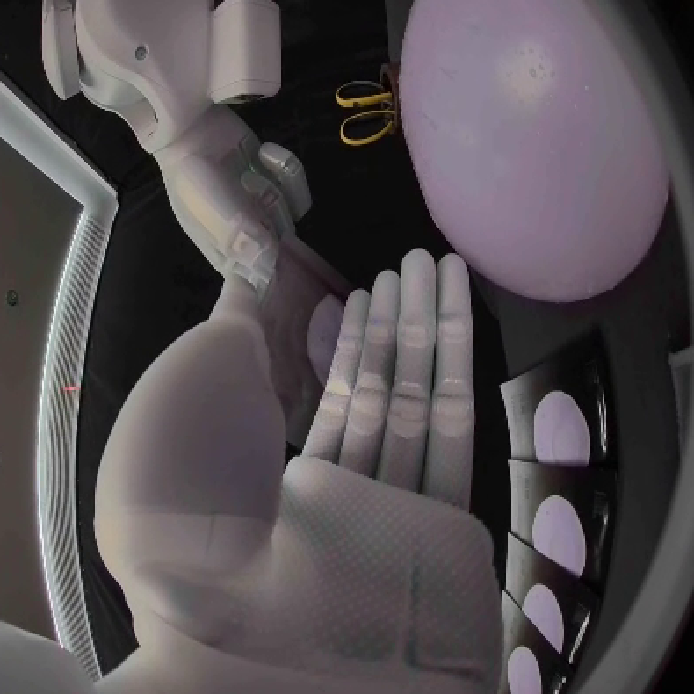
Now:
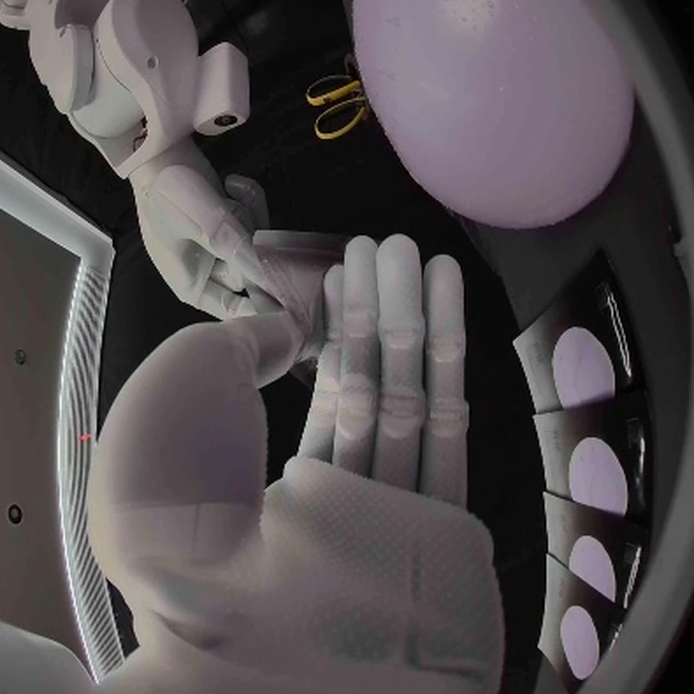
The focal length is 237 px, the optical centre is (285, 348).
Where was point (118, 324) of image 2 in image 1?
[113, 280]
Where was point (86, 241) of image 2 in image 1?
[91, 190]
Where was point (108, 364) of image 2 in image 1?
[98, 318]
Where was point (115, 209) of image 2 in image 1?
[124, 163]
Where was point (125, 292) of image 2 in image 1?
[125, 249]
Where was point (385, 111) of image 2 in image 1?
[419, 152]
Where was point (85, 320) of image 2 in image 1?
[80, 270]
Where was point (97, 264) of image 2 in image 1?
[99, 215]
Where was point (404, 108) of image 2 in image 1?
[441, 160]
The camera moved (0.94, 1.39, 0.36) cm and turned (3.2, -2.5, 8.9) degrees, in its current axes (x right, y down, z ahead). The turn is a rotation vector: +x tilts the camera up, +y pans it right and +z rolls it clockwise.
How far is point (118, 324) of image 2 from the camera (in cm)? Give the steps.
Match in image 1: (113, 280)
Lens distortion: too large to triangulate
Depth ≈ 107.3 cm
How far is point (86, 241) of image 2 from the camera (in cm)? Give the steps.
Match in image 1: (91, 190)
Lens distortion: too large to triangulate
Depth ≈ 104.3 cm
